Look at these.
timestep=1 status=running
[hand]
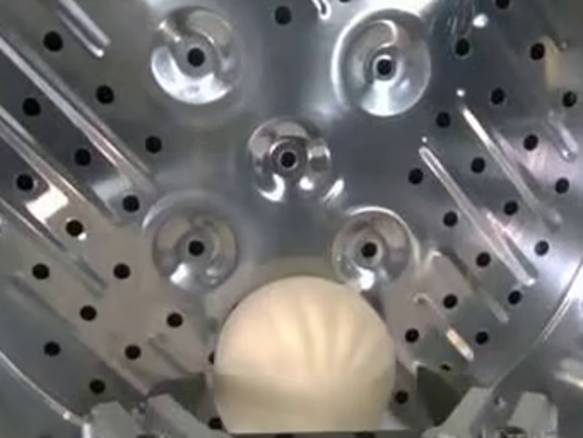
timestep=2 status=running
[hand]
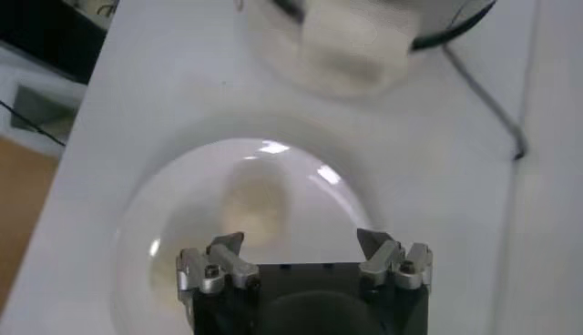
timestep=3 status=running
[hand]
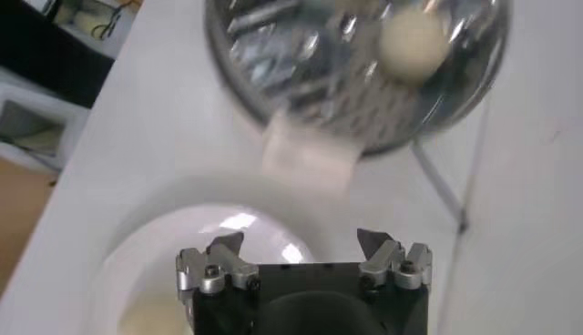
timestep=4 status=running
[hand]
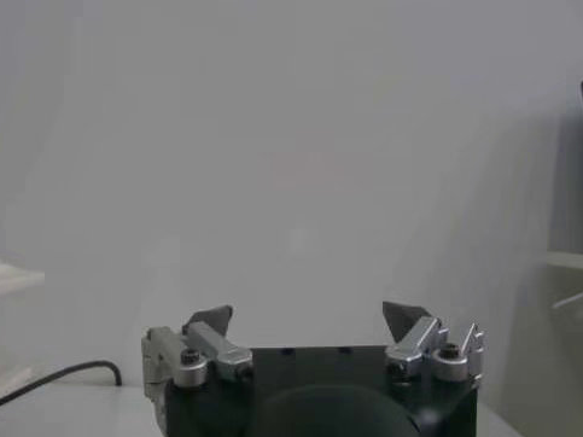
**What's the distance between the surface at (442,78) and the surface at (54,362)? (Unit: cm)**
69.9 cm

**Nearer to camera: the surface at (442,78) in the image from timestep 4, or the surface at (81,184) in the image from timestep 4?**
the surface at (81,184) in the image from timestep 4

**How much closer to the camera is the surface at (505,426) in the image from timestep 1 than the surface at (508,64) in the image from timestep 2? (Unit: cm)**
29.9 cm

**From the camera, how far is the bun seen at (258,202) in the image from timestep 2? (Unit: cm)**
38.0 cm

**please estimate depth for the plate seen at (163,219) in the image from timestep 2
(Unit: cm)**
35.7 cm

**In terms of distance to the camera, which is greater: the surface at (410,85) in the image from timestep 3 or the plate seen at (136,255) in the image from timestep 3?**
the plate seen at (136,255) in the image from timestep 3

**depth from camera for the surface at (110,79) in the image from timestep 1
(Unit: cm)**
21.0 cm

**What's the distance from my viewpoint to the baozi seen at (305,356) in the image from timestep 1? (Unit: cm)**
22.9 cm

